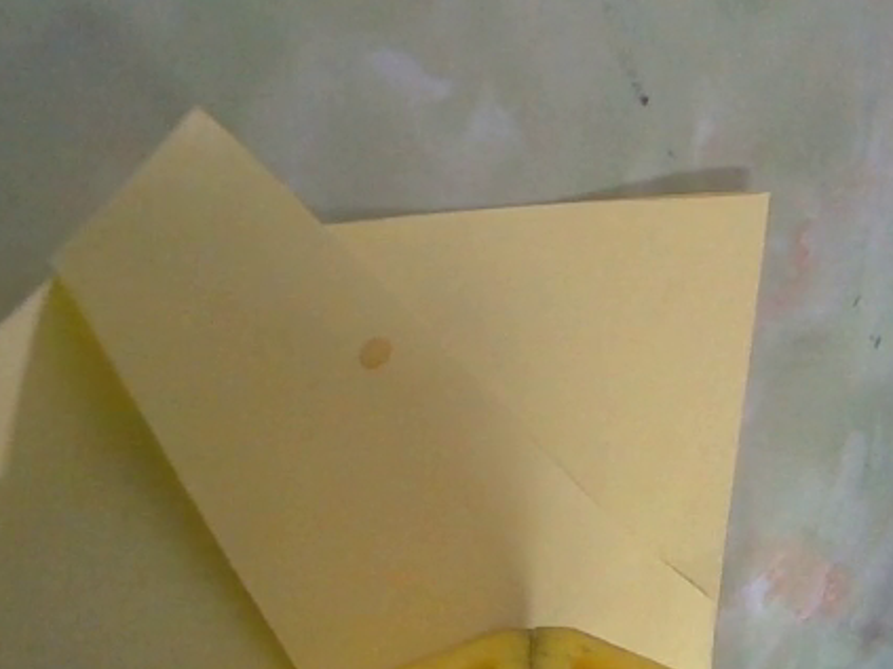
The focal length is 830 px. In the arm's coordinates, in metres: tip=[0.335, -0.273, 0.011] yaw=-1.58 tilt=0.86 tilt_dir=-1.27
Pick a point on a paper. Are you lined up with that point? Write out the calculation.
Paper: pixel (482, 448)
Going straight down, the gripper lands at: (531, 619)
Gap right in the image ≈ -0.008 m
Gap up in the image ≈ 0.024 m
Image right, in the arm's axes = (cos(yaw), sin(yaw)) = (cos(-1.58), sin(-1.58)) = (-0.009, -1.000)
Image up, in the arm's axes = (-sin(yaw), cos(yaw)) = (1.000, -0.009)
Move = gap right * image right + gap up * image up = -0.008 * (-0.009, -1.000) + 0.024 * (1.000, -0.009) = (0.024, 0.008) m
New position = tip + move = (0.335, -0.273) + (0.024, 0.008) = (0.359, -0.265) m
Distance to move = sqrt(0.024^2 + 0.008^2) = 0.025 m
Lined up (within 0.02 m)? 0.025 >= 0.02, so no
